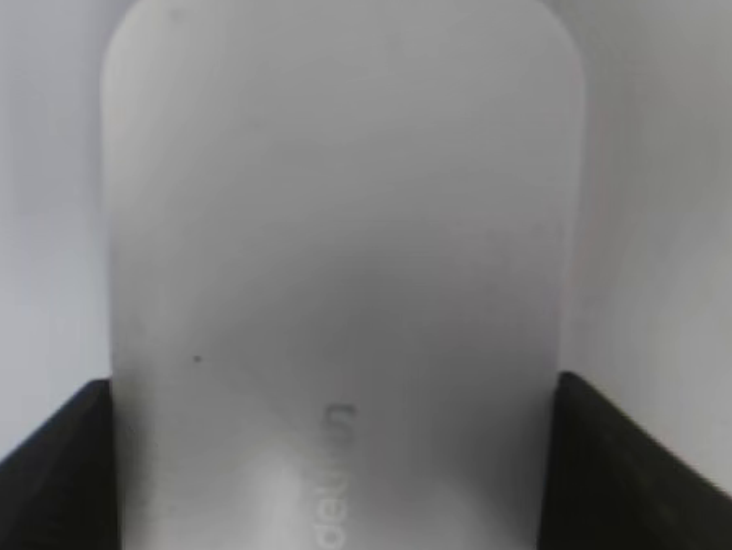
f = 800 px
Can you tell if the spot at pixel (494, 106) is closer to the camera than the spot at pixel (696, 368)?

yes

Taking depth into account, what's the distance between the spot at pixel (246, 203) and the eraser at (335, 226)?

about 1.2 cm

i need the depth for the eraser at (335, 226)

about 10.2 cm

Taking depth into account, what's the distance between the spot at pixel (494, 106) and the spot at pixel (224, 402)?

about 5.2 cm

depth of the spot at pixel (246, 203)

about 10.1 cm

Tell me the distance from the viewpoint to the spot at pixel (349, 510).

about 11.0 cm

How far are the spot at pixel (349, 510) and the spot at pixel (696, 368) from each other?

about 10.7 cm

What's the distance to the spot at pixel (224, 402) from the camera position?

about 10.6 cm

